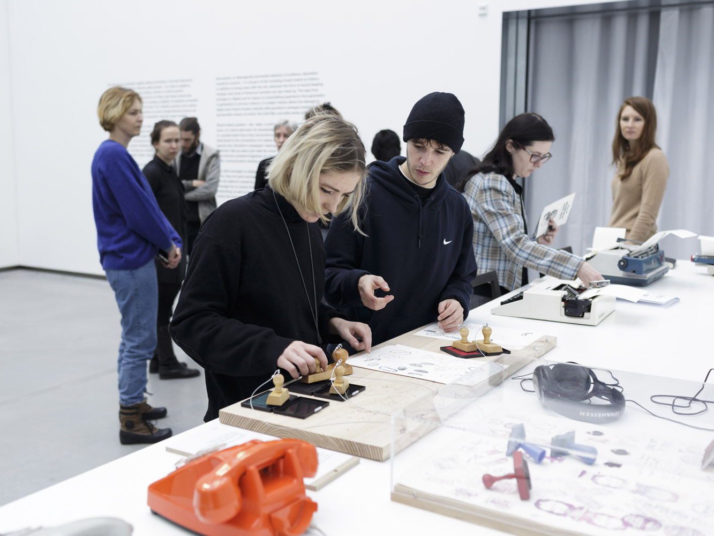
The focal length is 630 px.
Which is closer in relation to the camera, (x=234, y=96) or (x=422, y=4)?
(x=422, y=4)

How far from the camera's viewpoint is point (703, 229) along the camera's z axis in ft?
14.9

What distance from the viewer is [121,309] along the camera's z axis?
287 centimetres

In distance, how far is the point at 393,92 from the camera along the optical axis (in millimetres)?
5045

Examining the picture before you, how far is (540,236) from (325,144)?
176 centimetres

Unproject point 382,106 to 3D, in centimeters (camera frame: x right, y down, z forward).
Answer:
(20, -130, 512)

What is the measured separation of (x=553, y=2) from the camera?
4369 millimetres

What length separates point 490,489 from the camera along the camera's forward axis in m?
0.98

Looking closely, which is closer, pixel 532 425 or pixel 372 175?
pixel 532 425

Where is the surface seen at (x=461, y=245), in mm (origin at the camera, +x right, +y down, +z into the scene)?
(359, -76, 2189)

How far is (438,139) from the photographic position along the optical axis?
194 cm

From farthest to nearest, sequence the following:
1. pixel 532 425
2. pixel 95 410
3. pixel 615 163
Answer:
pixel 615 163 > pixel 95 410 > pixel 532 425

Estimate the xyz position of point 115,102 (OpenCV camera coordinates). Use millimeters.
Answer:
(-1087, -748, 2840)

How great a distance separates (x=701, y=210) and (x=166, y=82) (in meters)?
4.86

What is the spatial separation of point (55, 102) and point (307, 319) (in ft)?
21.4

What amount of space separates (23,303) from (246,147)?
2527mm

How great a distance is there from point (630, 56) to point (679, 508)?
4.33 metres

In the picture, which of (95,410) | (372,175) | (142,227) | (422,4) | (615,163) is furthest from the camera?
(422,4)

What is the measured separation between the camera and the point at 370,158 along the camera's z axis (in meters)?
5.23

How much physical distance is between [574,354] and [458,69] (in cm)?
334

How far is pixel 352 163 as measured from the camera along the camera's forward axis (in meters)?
1.50

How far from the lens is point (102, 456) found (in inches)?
111

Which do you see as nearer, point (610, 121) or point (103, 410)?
point (103, 410)
